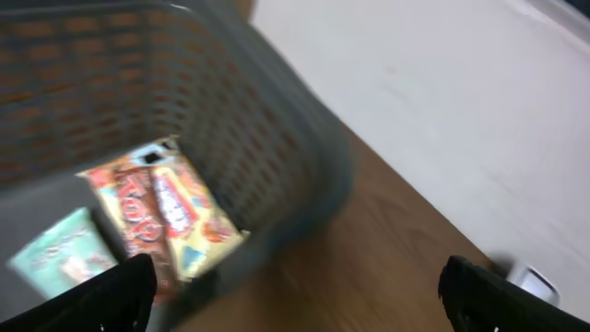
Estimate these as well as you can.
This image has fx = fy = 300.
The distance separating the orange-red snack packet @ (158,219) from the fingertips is 33.4 cm.
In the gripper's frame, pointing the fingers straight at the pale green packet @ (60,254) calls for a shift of 26.5 cm to the left and 16.2 cm down.
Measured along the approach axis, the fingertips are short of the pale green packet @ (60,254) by 18.3 cm.
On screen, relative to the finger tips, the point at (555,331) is lower.
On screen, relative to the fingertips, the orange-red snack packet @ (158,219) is higher.
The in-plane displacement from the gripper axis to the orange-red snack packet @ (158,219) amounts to 17.6 cm to the left and 15.4 cm down.
